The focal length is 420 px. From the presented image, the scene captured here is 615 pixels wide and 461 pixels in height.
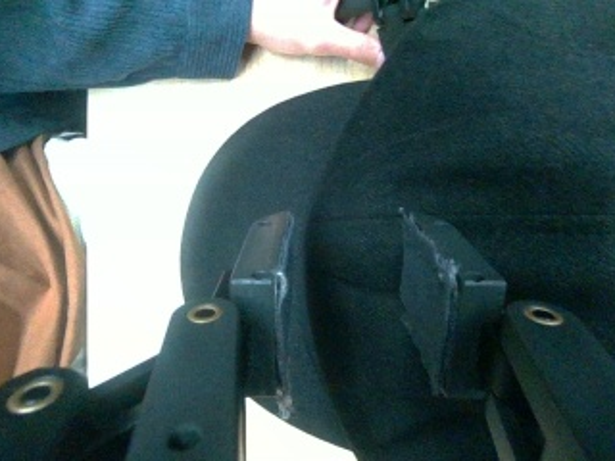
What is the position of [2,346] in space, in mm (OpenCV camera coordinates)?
(-231, 88, 314)

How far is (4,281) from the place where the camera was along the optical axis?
1.030 ft

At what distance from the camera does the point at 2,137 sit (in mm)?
337

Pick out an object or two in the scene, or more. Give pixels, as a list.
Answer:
- cap [516,145]

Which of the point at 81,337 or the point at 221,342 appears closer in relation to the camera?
the point at 221,342

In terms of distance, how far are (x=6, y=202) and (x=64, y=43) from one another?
0.142 metres

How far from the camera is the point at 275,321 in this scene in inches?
2.98

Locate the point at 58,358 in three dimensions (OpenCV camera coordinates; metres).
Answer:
(-0.206, 0.106, 0.343)

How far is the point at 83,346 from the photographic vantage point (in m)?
0.356

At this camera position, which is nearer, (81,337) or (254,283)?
(254,283)

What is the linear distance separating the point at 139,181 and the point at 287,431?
0.760 ft

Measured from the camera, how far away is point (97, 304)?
328 mm

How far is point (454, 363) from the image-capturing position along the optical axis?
0.253 ft

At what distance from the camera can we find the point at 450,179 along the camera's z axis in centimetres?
11.0

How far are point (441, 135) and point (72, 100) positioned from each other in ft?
1.177

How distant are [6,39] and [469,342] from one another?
1.096ft

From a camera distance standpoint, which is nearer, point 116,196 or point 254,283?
point 254,283

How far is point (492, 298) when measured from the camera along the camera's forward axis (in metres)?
0.073
